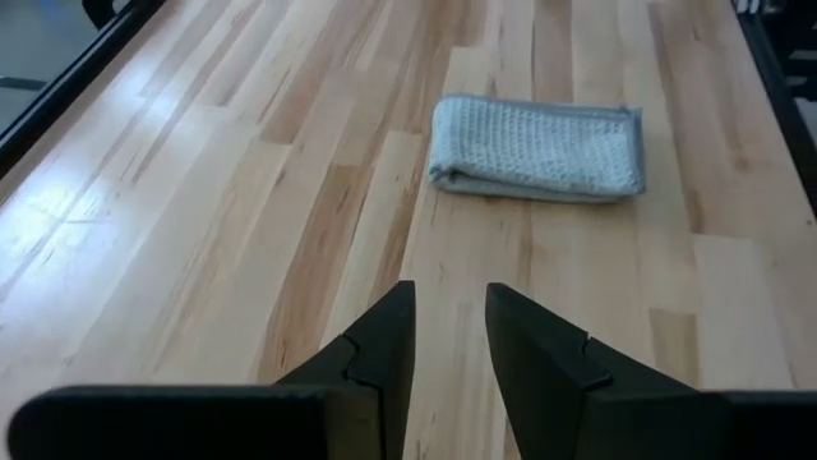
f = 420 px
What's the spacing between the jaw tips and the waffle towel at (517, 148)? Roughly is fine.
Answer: Roughly 32cm.
